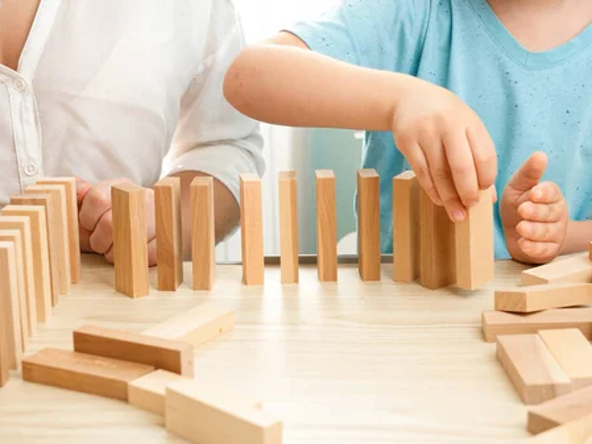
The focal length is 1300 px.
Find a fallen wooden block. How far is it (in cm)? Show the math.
Pixel: (82, 372)
Edge pixels: (23, 365), (152, 370)
Apparent span = √((152 - 23)² + (370 - 365)²) = 129 px
True span ≈ 7.7 cm
Depth = focal length · true span / apparent span = 1300 · 7.7 / 129 = 77.6 cm
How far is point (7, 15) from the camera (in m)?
1.103
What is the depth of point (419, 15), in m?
1.139
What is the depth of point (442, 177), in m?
0.883
